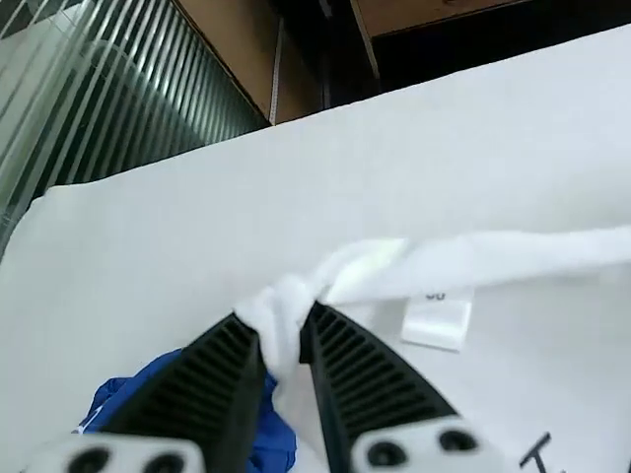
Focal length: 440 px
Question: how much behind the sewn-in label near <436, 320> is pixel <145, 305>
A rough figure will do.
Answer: Something like 0.10 m.

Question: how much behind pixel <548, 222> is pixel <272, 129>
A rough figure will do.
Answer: Something like 0.15 m.

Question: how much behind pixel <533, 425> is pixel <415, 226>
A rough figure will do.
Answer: Something like 0.09 m.

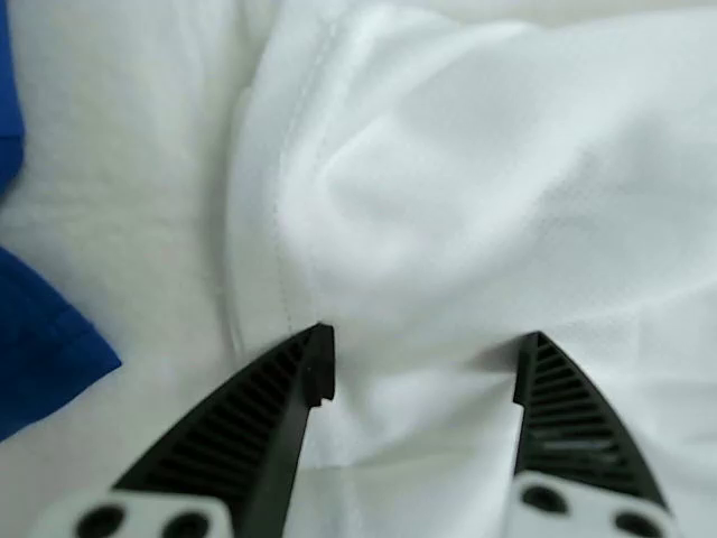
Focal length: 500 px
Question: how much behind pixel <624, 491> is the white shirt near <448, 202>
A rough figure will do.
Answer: Something like 0.04 m.

